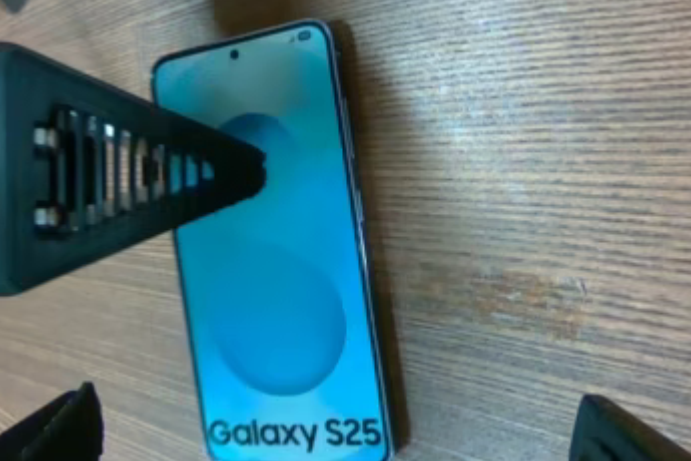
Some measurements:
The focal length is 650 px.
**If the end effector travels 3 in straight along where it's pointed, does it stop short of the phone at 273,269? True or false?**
true

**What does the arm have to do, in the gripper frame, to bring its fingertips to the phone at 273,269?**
left: 22 mm, down: 45 mm and forward: 115 mm

